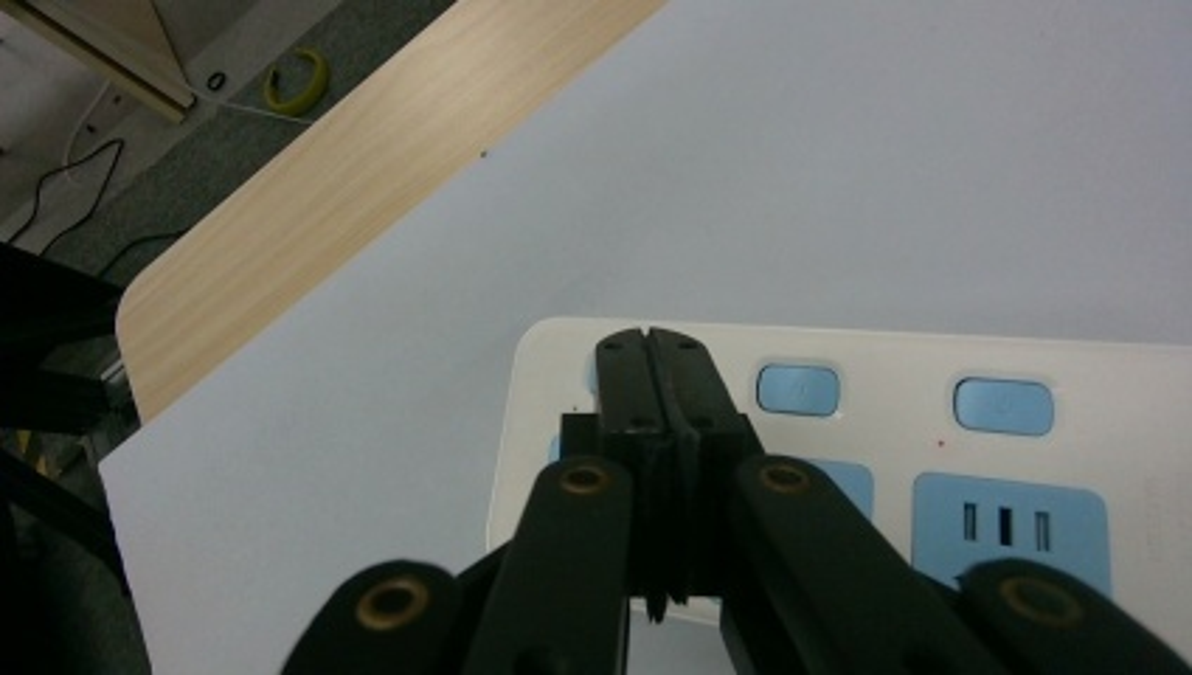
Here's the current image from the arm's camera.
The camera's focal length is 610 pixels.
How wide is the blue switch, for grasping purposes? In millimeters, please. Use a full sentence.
The estimated width of the blue switch is 12 millimetres.
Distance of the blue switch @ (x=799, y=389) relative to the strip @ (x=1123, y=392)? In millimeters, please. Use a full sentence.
As the crow flies, the strip to the blue switch is 63 millimetres.
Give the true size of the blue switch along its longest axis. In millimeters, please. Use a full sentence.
The estimated length of the blue switch is 18 millimetres.
